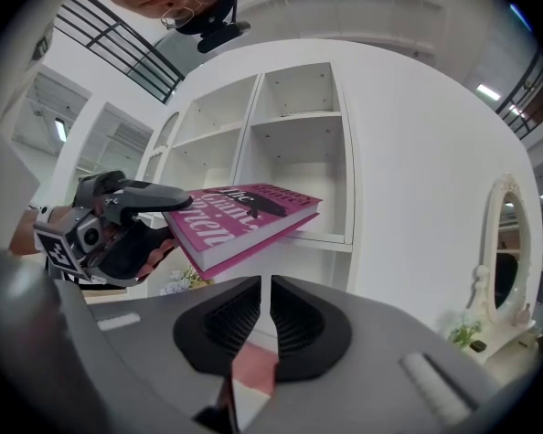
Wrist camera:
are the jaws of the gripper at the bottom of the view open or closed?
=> they look nearly closed, with just a narrow gap between the black pads.
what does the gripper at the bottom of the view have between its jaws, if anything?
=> it doesn't seem to be holding anything.
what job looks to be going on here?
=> it looks like someone is using hand-held grippers to put a book on a white shelf or take it off.
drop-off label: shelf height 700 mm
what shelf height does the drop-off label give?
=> 700 mm
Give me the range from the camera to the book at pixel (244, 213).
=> 15.1 centimetres
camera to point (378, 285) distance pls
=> 37.9 centimetres
